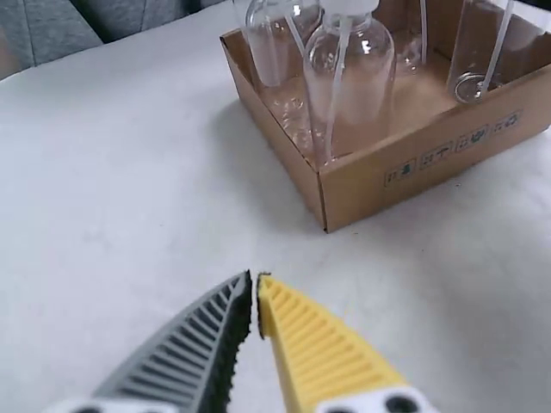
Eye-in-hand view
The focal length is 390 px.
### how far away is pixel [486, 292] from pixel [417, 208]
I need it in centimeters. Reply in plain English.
The distance of pixel [417, 208] from pixel [486, 292] is about 6.1 cm.

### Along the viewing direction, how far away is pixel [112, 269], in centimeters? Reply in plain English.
The range from the camera to pixel [112, 269] is 25.6 cm.

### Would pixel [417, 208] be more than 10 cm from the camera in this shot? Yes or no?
yes

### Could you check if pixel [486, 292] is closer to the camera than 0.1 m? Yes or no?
no

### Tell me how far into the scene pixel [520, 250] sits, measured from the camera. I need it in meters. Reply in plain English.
Pixel [520, 250] sits 0.204 m from the camera.

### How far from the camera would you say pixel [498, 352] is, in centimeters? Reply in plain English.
The camera sees pixel [498, 352] at a depth of 17.8 cm.

